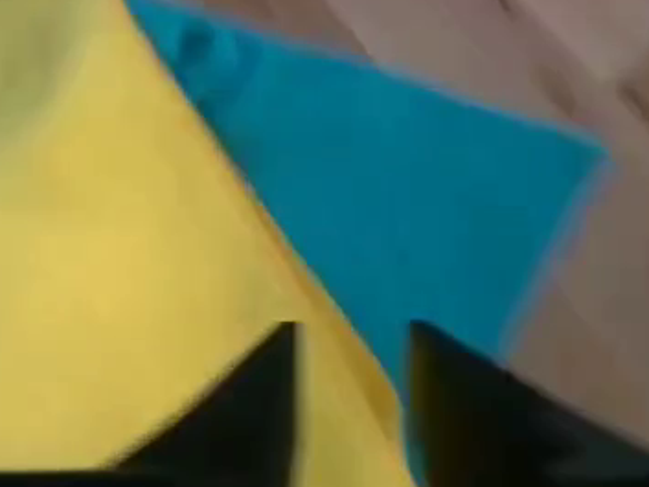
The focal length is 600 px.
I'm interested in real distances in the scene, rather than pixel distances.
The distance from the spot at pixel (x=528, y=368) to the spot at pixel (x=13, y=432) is 183 millimeters.
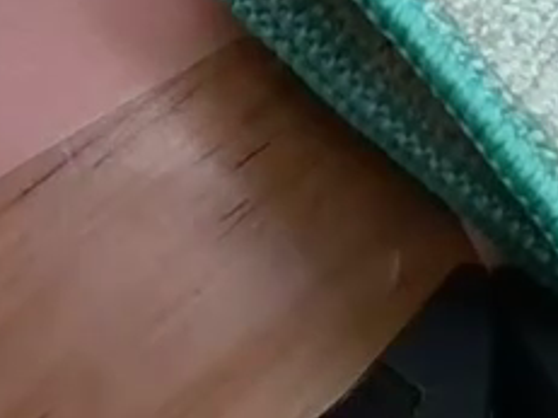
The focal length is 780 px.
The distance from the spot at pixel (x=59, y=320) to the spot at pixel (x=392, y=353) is 36 millimeters.
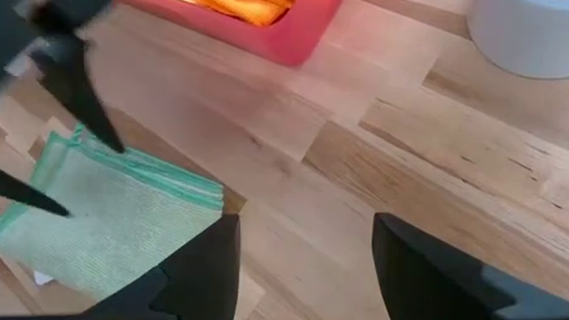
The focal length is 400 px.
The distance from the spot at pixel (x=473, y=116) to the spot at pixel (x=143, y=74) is 277 millimeters.
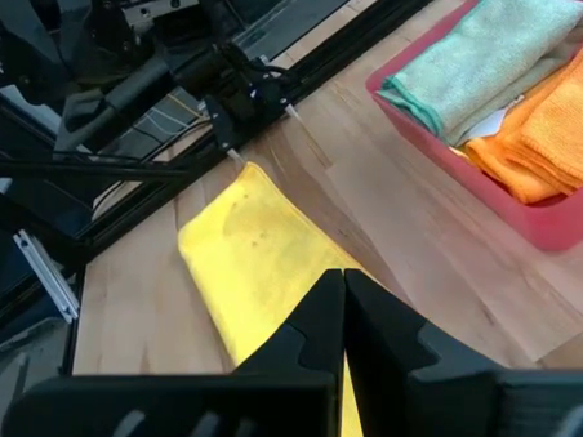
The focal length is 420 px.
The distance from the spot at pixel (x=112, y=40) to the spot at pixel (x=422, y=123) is 251 millimeters.
